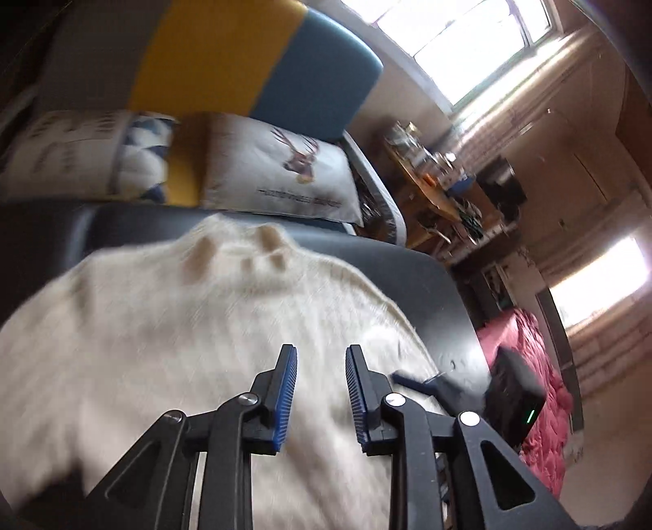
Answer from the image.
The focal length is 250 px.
Depth-wise, pixel (427, 436) or pixel (489, 155): which comes first?
Pixel (427, 436).
Assess if pixel (302, 205) is at a larger distance from the camera than pixel (412, 429).
Yep.
the depth at pixel (390, 100)? Roughly is fine.
Approx. 100 cm.
What's the depth to pixel (469, 334)? Roughly is fine.
Approx. 66 cm.
Depth estimate for pixel (309, 197), please. Roughly is fine.
Approx. 69 cm.
